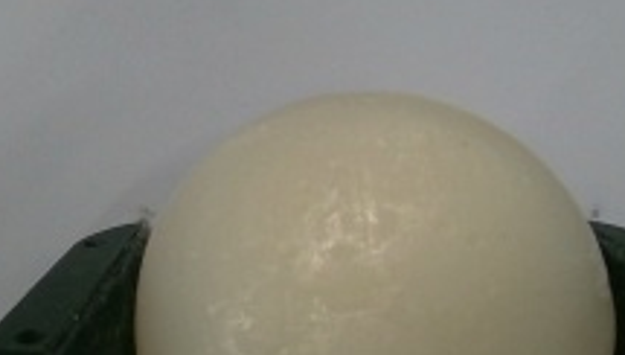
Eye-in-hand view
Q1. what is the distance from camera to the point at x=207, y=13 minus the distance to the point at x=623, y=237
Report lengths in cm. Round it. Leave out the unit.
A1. 5

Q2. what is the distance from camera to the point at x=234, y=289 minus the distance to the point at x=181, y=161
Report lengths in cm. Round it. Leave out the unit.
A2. -5

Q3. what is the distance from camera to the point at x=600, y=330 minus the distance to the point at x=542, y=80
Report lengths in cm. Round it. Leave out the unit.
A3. -6

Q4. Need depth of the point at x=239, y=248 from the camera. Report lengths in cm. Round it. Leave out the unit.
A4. 8

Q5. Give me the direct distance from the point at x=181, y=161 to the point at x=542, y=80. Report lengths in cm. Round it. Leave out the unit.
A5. 8

